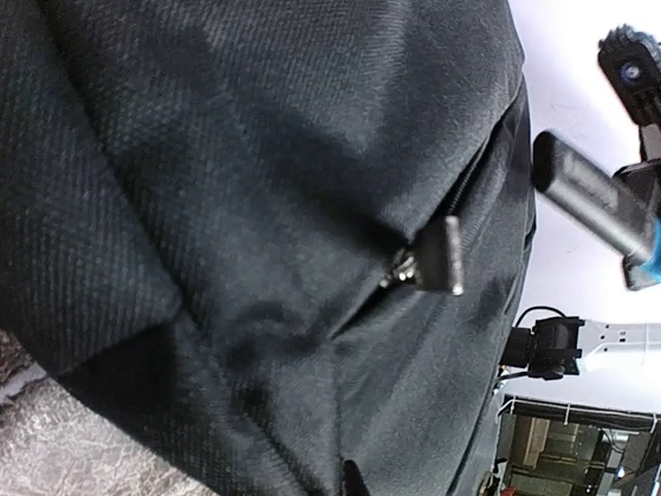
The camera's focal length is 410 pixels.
1. How far are the spot at (94, 87) and the spot at (531, 459) from each other?
[A] 11333 mm
[B] 6279 mm
[B]
2. The spot at (279, 327) is how far from the camera?
[A] 97 mm
[B] 165 mm
[C] 57 mm
[A]
3. Find the depth of the spot at (553, 223).
[A] 693 mm
[B] 373 mm
[A]
